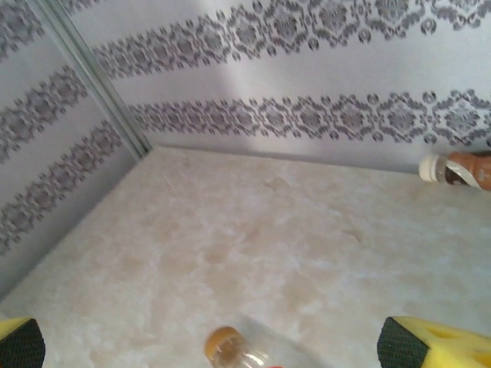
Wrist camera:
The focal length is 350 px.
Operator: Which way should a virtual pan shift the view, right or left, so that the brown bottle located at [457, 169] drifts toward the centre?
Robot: Right
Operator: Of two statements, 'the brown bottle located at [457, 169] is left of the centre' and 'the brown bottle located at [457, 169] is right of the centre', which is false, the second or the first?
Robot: The first
